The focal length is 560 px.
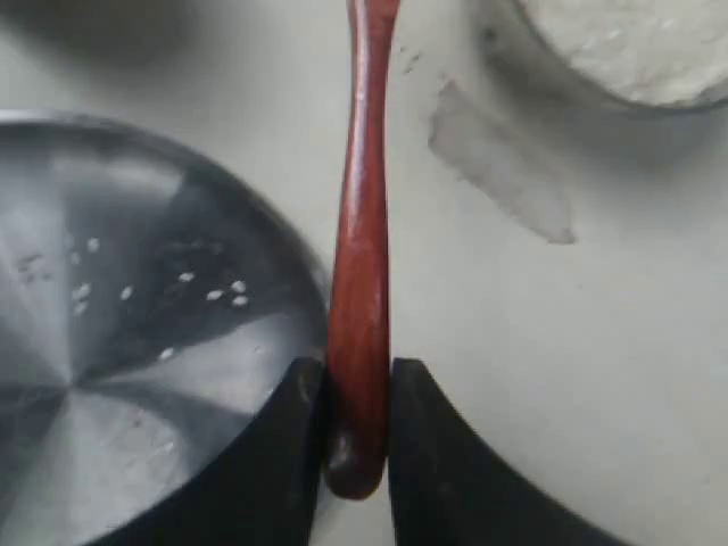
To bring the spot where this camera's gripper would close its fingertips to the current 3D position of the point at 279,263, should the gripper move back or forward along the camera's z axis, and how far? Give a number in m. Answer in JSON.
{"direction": "forward", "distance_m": 0.097}

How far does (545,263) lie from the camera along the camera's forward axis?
0.257 metres

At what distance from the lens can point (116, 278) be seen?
0.206 metres

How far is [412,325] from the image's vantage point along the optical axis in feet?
0.791

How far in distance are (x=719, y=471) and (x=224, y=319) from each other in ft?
0.869

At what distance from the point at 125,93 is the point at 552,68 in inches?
5.87

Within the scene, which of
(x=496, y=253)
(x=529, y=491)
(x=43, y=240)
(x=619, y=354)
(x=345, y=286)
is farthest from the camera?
(x=619, y=354)

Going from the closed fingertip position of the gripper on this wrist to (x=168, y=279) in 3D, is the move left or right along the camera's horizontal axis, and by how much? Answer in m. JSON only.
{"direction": "left", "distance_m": 0.072}

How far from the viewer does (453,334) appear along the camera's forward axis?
0.809ft

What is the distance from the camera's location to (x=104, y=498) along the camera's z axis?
8.27 inches

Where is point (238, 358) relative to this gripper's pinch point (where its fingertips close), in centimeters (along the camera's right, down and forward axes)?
(-4.8, 1.1, 9.9)

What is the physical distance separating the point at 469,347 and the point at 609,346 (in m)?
0.073

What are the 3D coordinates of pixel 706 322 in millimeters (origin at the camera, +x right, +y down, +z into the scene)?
(173, 36, 284)

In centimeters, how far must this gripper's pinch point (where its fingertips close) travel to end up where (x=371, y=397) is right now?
1.2

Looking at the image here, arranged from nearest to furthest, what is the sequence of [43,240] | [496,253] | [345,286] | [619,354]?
[345,286] → [43,240] → [496,253] → [619,354]

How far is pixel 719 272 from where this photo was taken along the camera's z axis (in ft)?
0.932

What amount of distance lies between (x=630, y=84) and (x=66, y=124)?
0.636 feet

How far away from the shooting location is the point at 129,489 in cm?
21.2

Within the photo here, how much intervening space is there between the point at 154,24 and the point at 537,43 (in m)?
0.135

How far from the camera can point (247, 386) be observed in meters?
0.221

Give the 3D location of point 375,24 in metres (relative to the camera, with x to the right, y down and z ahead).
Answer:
(0.003, -0.050, 0.124)

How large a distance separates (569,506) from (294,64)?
9.32 inches

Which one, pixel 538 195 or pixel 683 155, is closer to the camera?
pixel 538 195

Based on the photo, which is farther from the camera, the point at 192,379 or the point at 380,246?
the point at 192,379

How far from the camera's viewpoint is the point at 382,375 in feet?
0.362

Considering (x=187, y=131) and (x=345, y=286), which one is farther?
(x=187, y=131)

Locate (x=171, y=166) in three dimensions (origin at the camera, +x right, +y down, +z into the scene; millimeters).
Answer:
(-69, -30, 203)
